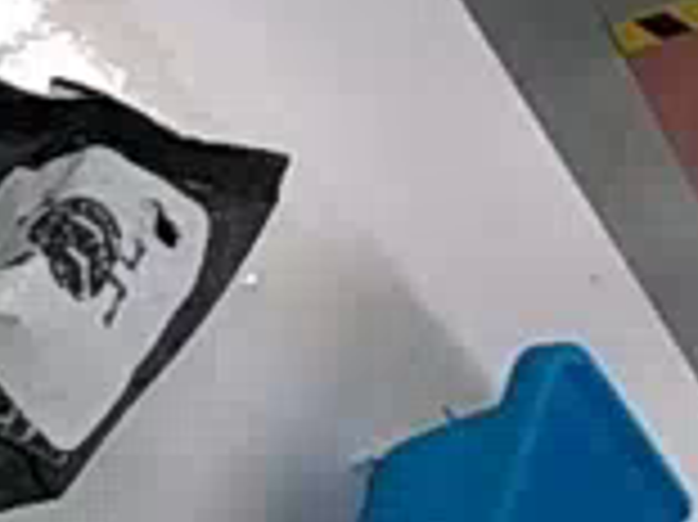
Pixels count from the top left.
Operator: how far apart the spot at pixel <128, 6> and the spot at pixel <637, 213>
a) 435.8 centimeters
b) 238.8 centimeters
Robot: b
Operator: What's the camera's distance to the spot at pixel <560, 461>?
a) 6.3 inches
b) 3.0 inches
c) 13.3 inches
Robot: c
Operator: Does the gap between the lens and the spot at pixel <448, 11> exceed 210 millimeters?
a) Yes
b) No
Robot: a
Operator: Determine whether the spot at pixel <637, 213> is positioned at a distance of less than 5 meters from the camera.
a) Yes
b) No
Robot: a
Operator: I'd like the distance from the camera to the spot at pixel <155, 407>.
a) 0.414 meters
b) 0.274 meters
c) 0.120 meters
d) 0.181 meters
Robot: b
